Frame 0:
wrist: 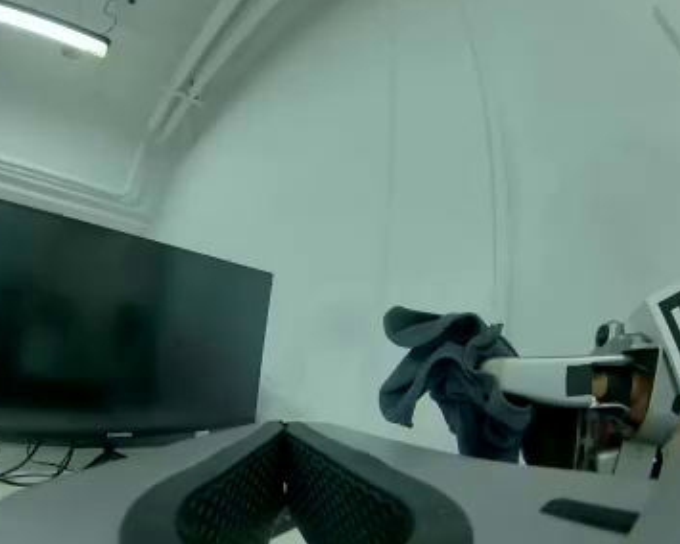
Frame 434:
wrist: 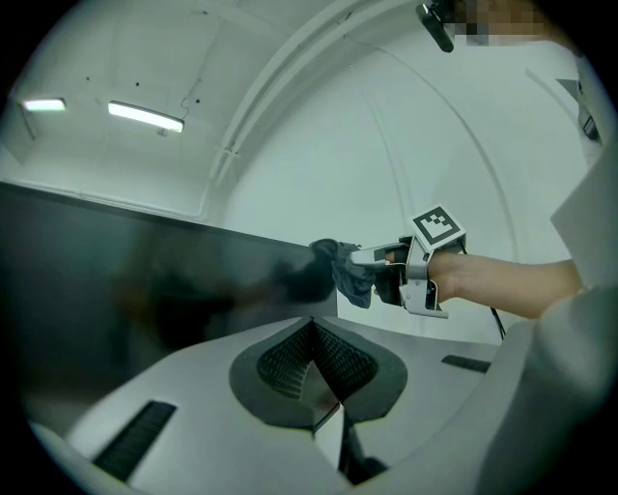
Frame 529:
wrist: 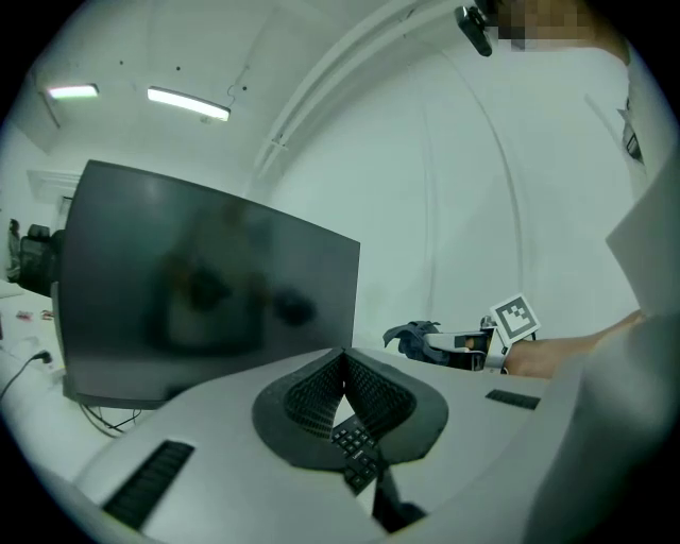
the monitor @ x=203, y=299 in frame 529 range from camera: 20 cm
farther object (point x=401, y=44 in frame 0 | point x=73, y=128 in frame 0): point x=73, y=128 in frame 0
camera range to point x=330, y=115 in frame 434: 80 cm
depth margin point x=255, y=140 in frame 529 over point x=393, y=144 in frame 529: 130 cm
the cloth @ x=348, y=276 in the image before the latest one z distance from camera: 26 cm
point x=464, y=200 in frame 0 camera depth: 68 cm
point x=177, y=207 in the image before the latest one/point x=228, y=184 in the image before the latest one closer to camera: point x=177, y=207 in the image before the latest one
